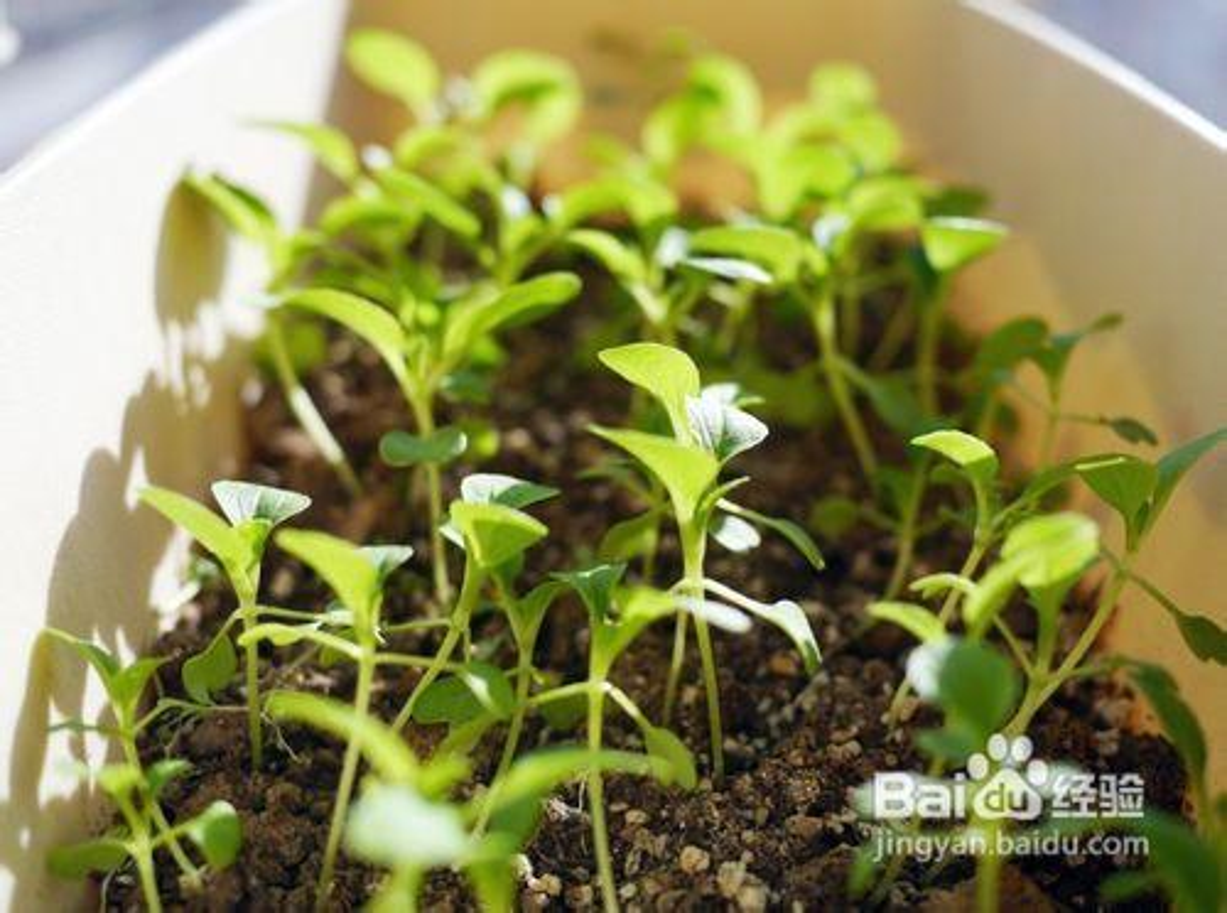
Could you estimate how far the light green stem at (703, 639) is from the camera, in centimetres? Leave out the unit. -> 31.7
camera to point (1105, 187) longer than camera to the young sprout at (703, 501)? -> Yep.
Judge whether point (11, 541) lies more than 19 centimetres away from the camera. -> Yep.
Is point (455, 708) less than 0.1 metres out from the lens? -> Nope.
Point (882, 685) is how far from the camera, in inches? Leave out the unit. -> 13.5
